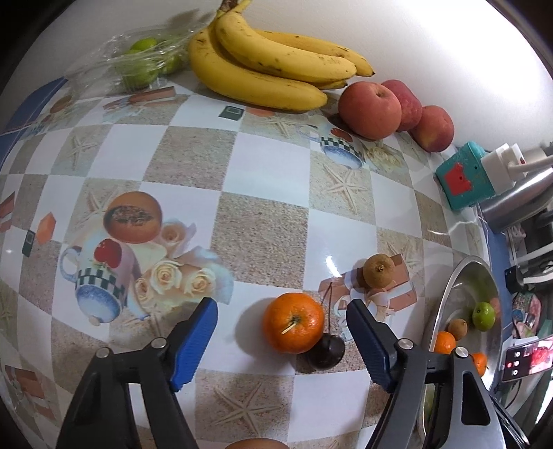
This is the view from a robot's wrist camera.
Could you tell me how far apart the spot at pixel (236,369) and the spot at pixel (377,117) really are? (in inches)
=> The distance is about 9.8 in.
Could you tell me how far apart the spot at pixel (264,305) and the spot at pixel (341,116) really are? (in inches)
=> The distance is about 8.2 in.
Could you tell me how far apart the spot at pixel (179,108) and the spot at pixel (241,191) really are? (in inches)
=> The distance is about 4.7 in.
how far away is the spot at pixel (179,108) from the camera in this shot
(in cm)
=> About 16.0 cm from the camera.
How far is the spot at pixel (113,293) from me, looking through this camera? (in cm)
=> I'd estimate 10.8 cm.
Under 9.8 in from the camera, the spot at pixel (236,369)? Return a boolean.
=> true
